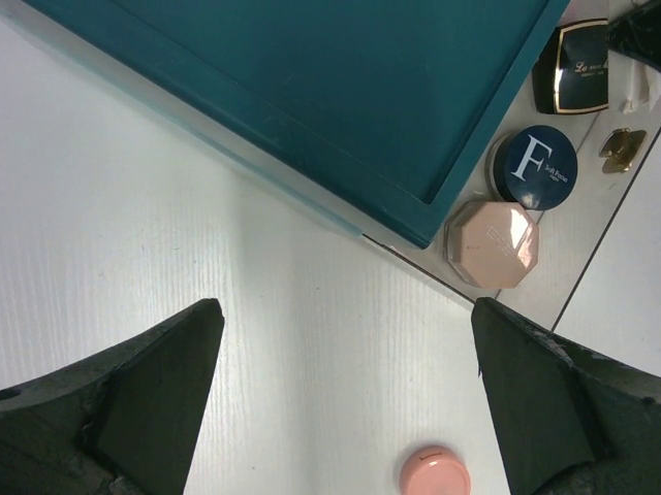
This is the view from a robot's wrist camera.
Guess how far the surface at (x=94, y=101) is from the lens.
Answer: 12.0 inches.
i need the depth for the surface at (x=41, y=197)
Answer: I'd say 11.9 inches.
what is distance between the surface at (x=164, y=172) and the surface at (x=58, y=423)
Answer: 10.6 inches
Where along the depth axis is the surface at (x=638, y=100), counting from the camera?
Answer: Maybe 9.2 inches.
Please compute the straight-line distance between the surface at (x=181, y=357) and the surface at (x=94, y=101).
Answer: Estimated: 10.1 inches.
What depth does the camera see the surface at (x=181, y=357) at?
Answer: Close to 4.5 inches.
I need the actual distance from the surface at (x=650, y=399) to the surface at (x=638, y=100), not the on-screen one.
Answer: roughly 9.2 inches
